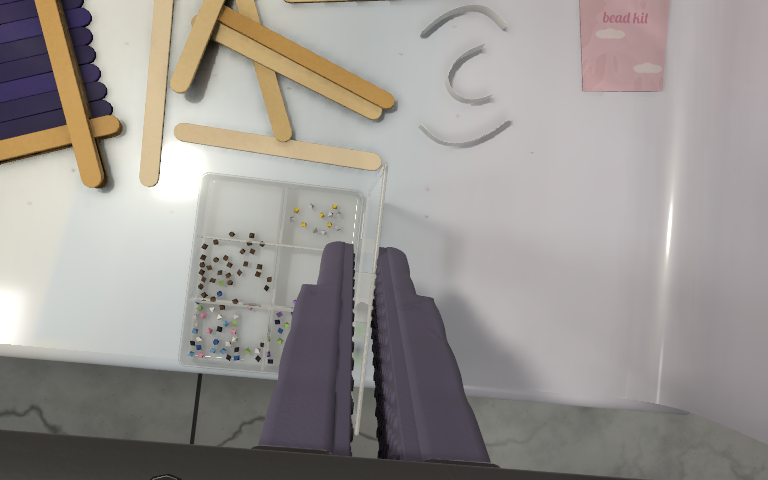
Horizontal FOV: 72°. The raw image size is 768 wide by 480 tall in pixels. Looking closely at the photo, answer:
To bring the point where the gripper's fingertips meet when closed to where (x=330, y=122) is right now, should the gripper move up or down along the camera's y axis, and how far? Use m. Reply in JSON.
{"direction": "up", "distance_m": 0.079}

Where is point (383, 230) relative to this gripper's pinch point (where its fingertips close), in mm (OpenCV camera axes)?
(8, -18, 88)

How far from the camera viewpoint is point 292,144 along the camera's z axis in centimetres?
29.1

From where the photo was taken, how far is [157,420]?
988mm

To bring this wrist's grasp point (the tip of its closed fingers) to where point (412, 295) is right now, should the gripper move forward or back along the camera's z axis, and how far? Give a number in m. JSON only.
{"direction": "back", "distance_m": 0.046}

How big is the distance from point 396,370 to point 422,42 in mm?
231

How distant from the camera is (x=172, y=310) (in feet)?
0.93

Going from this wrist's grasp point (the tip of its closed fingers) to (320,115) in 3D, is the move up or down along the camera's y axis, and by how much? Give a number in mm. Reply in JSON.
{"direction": "up", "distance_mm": 83}

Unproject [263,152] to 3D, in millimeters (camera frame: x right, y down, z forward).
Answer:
(-66, -48, 289)

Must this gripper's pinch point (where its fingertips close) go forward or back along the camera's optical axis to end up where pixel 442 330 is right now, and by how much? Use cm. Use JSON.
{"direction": "back", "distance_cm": 6.6}

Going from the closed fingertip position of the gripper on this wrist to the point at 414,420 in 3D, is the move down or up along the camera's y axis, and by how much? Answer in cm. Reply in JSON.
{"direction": "down", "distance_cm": 2.2}

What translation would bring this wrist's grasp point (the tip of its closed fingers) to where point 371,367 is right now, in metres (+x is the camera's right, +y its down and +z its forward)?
(0.002, 0.058, 0.085)

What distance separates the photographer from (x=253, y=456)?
73 mm

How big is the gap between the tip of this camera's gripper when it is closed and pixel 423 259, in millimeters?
95

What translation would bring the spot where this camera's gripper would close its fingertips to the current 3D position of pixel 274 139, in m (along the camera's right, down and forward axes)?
(-0.052, -0.068, 0.082)

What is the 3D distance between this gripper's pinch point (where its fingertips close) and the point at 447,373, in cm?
9.2

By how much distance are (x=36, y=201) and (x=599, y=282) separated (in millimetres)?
313

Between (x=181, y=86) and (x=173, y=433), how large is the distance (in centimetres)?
88.9

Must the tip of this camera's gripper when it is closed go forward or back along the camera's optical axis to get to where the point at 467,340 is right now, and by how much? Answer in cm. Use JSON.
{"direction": "forward", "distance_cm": 9.0}

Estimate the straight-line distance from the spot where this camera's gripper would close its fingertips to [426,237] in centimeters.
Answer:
9.7
